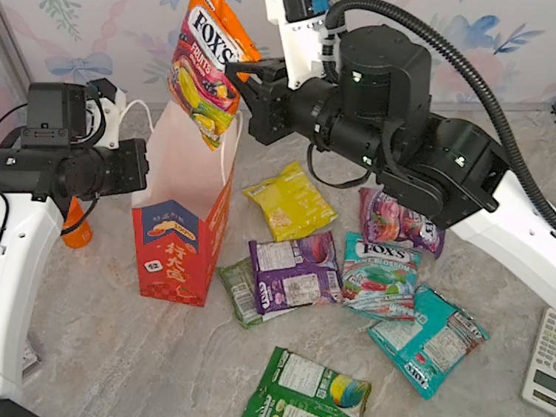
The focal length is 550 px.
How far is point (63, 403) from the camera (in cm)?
83.6
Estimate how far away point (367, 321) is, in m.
0.913
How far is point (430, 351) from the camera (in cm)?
85.7
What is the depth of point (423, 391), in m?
0.839
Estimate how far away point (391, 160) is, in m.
0.439
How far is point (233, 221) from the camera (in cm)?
104.9
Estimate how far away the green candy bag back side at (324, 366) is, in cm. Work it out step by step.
Edge pixels: (277, 346), (371, 385)
Physical span ≈ 15.6 cm
Span in the image = √((371 - 277)² + (385 - 346)²) = 102 px
Depth = focal length × physical span / span in the image = 550 × 15.6 / 102 = 84.1 cm
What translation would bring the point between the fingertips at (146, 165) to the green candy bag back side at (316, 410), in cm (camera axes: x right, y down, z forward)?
24.4, 35.5, 0.9
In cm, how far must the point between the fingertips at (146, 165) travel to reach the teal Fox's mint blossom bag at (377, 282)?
43.0
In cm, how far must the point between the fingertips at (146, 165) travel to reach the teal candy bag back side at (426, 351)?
51.5
